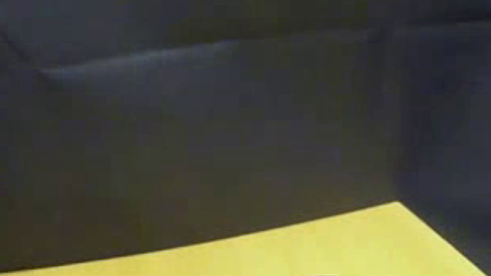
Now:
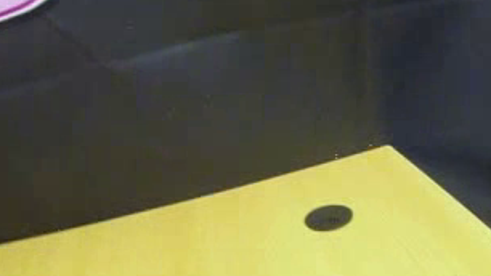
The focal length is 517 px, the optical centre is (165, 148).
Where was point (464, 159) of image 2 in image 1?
[490, 222]
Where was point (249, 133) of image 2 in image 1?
[225, 176]
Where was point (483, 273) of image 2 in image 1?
out of view
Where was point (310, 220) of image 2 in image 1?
out of view
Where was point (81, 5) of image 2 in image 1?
out of view
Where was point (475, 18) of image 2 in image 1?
out of view
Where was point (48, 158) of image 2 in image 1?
out of view
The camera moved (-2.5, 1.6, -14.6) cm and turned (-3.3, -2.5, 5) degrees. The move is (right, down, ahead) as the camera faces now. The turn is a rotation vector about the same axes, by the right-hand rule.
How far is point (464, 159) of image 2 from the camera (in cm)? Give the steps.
Match in image 1: (490, 222)
Lens distortion: too large to triangulate
Depth ≈ 61.9 cm
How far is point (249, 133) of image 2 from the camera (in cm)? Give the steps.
Match in image 1: (225, 176)
Lens distortion: small
Without the rotation = (225, 176) rotated by (3.3, 2.5, -5) degrees = (249, 140)
Shift in y = 140 - 133 = 7 px, too small to triangulate
Depth ≈ 62.0 cm
